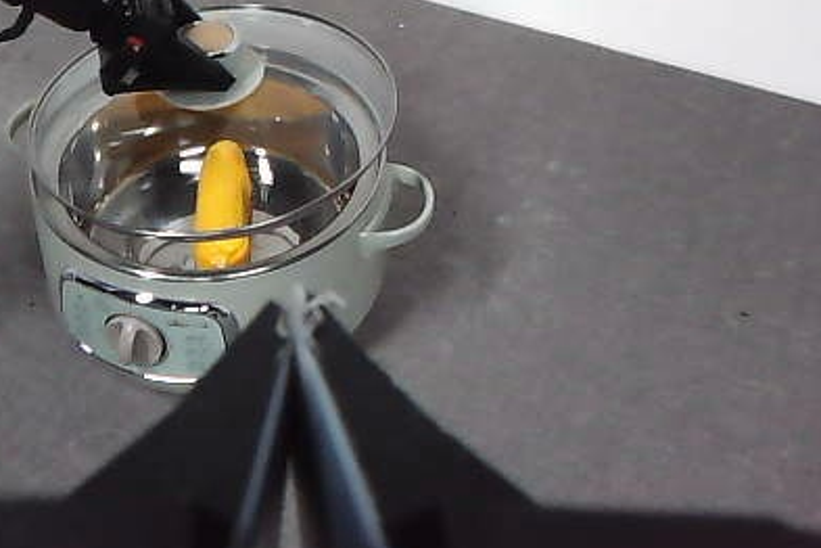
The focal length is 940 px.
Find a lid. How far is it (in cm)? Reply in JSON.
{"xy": [115, 164], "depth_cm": 69.8}
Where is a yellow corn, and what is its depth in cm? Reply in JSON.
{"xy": [224, 180], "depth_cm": 65.9}
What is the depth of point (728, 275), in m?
0.72
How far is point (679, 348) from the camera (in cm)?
67.2
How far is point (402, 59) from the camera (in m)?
0.92
